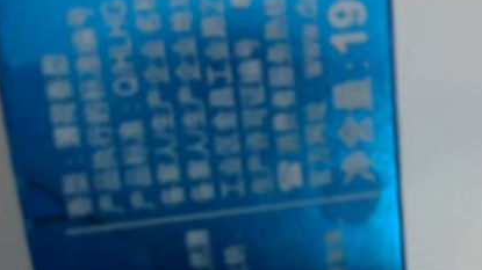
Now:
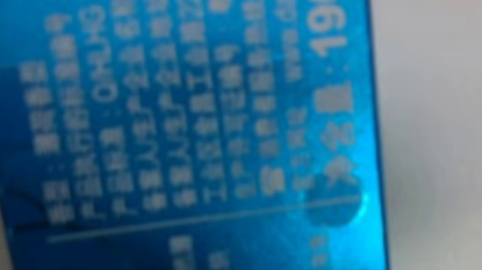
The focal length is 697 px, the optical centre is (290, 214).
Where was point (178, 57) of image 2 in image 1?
moved
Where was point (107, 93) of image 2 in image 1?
moved
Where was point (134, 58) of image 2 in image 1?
moved
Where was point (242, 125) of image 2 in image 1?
moved
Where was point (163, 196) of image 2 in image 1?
moved
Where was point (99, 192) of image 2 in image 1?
moved
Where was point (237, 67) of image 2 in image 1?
moved
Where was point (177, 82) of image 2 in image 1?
moved
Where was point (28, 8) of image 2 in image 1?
moved
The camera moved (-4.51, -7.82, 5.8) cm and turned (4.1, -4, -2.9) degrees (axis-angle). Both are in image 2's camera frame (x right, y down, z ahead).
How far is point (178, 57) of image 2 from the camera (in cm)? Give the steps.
Same point in image 1: it moved, so can't triangulate
Depth by eye ≈ 7.3 cm
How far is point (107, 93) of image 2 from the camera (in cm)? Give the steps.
Same point in image 1: it moved, so can't triangulate
Depth by eye ≈ 7.2 cm
